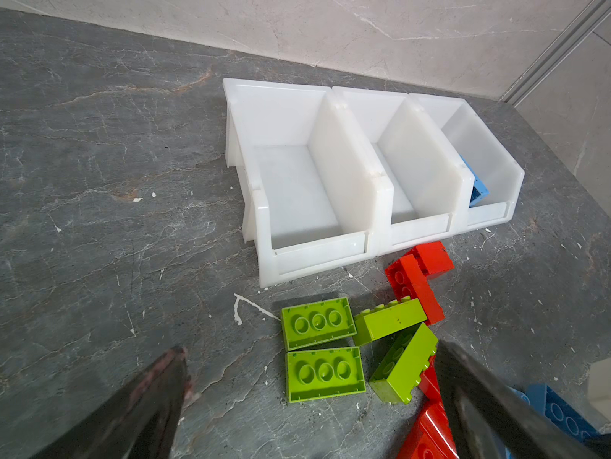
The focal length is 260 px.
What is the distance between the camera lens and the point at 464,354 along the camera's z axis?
0.081 metres

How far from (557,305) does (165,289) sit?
1.579 feet

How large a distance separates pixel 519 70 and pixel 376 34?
44.9 centimetres

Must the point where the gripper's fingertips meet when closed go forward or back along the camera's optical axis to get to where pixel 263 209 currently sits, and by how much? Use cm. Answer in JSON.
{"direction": "forward", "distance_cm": 8.8}

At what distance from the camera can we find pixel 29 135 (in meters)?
0.249

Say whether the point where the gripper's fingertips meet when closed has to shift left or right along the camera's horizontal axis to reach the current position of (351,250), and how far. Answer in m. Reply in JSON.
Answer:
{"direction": "right", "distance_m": 0.041}

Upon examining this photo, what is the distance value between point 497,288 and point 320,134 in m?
0.293

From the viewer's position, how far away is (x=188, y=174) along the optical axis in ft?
0.907

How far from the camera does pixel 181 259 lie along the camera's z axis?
0.768ft

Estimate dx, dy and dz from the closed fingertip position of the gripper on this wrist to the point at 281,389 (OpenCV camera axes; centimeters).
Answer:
(-2.2, 7.1, 11.3)

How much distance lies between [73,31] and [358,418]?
0.524 meters

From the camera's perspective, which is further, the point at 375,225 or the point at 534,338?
the point at 534,338

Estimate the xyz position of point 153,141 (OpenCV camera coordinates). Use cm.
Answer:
(-16.7, -9.0, 28.4)

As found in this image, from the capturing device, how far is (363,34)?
0.466 metres

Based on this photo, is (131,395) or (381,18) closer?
(131,395)

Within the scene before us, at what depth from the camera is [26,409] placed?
0.168 metres

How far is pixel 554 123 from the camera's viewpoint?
24.16 inches

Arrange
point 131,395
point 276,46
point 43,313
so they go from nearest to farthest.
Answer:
point 131,395 → point 43,313 → point 276,46

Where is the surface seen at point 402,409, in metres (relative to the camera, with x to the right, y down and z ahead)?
(0.085, 0.146, 0.227)

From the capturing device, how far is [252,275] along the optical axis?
246 mm

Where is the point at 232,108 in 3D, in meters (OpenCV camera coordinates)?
(-0.064, -0.101, 0.225)

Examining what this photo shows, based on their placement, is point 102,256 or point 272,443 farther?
point 102,256

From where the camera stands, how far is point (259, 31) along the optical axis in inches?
16.68

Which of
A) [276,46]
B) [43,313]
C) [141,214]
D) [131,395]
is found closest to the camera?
[131,395]

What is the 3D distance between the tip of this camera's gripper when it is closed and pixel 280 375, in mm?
136

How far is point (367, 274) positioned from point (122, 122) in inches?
12.25

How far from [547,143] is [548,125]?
4.1cm
